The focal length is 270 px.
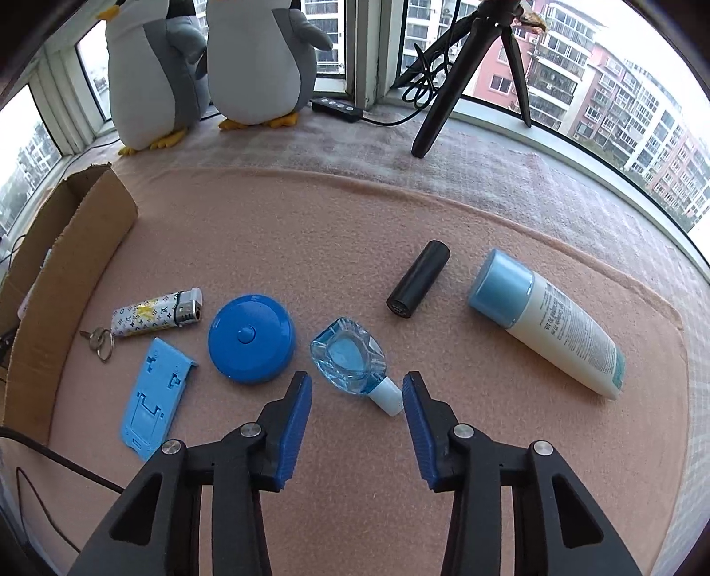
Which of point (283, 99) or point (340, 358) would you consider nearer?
point (340, 358)

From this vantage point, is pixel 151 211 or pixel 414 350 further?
pixel 151 211

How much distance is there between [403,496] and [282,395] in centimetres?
8.5

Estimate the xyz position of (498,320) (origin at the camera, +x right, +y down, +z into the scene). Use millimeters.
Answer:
(81, 7, 143)

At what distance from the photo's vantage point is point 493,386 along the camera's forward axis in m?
0.14

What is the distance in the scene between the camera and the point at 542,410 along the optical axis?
13.3 centimetres

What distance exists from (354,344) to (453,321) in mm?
64

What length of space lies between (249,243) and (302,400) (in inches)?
4.97

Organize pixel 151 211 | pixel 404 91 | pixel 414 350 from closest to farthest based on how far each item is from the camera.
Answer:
pixel 414 350 < pixel 151 211 < pixel 404 91

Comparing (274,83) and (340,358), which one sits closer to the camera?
(340,358)

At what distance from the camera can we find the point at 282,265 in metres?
0.17

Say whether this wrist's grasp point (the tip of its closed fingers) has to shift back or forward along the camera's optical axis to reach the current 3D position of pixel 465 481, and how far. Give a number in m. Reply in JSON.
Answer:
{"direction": "back", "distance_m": 0.073}

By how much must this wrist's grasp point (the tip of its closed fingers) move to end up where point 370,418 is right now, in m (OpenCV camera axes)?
(0.006, 0.021, 0.005)

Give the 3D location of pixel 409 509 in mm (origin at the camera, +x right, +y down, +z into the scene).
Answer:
(28, 105, 113)

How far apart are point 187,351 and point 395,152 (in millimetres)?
241

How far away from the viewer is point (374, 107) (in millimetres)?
271

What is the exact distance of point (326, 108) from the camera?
10.32 inches

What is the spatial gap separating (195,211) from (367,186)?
0.15 meters

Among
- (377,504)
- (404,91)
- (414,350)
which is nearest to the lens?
(377,504)

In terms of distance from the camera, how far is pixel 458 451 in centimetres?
7.0

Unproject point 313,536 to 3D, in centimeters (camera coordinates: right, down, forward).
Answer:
(-2.2, 12.0, 10.5)

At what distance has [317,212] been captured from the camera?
19.1 centimetres

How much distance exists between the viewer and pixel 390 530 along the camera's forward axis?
10.8 cm

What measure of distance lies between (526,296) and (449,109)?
18.2 cm

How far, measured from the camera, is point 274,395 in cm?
13.8

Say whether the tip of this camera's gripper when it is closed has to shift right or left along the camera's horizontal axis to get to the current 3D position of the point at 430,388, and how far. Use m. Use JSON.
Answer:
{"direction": "right", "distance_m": 0.039}

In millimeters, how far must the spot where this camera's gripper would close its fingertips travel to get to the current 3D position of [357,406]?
17
